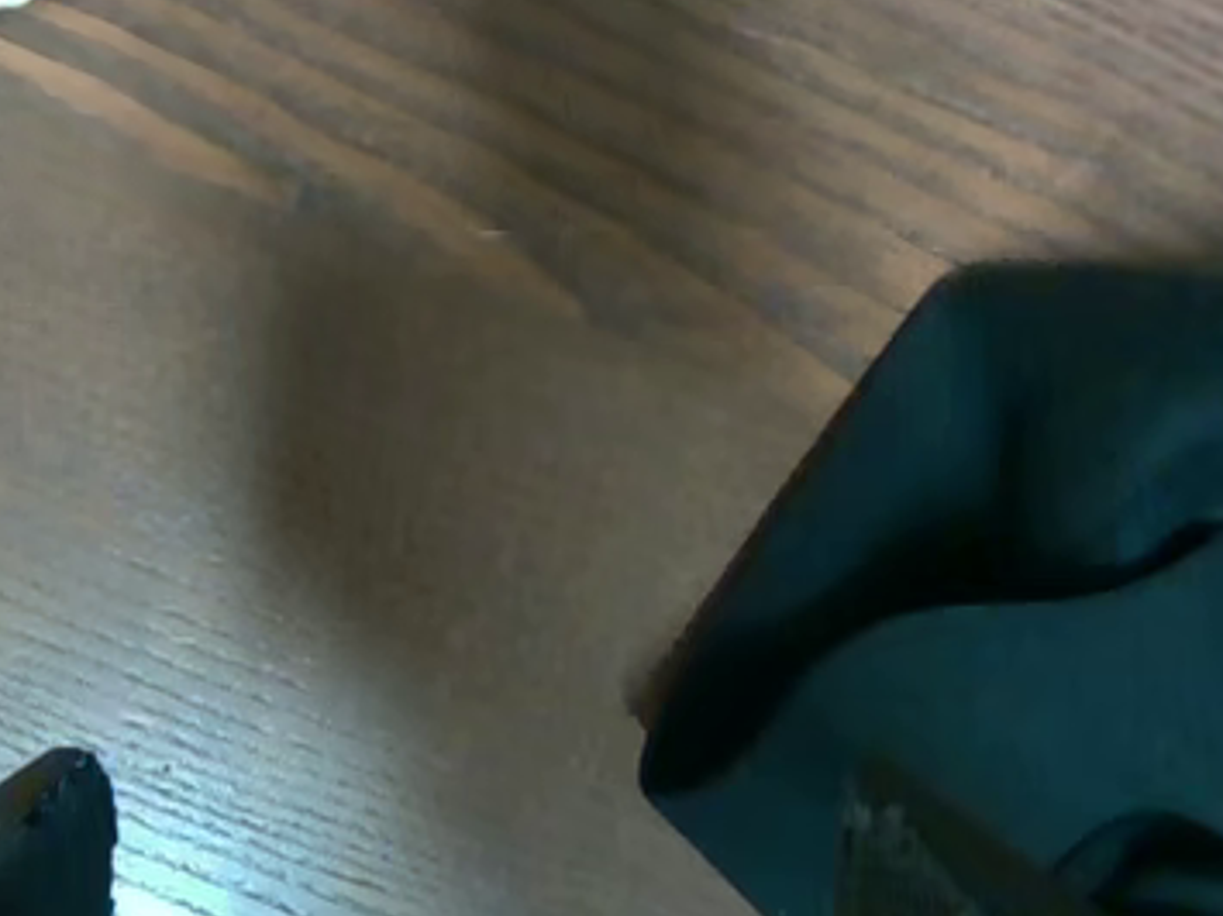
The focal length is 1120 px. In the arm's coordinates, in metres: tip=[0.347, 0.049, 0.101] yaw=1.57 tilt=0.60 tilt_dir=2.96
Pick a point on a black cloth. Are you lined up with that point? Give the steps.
Black cloth: at (1142, 573)
Going straight down, the gripper lands at: (373, 680)
Gap right in the picture ≈ 0.145 m
Gap up in the picture ≈ 0.021 m
Picture right, in the arm's axes = (cos(yaw), sin(yaw)) = (cos(1.57), sin(1.57)) = (0.001, 1.000)
Picture up, in the arm's axes = (-sin(yaw), cos(yaw)) = (-1.000, 0.001)
Move = gap right × picture right + gap up × picture up = 0.145 × (0.001, 1.000) + 0.021 × (-1.000, 0.001) = (-0.021, 0.145) m
New position = tip + move = (0.347, 0.049) + (-0.021, 0.145) = (0.326, 0.194) m
Length of the move = √((-0.021)² + 0.145²) = 0.147 m
Lined up (within 0.02 m)? 0.147 ≥ 0.02, so no
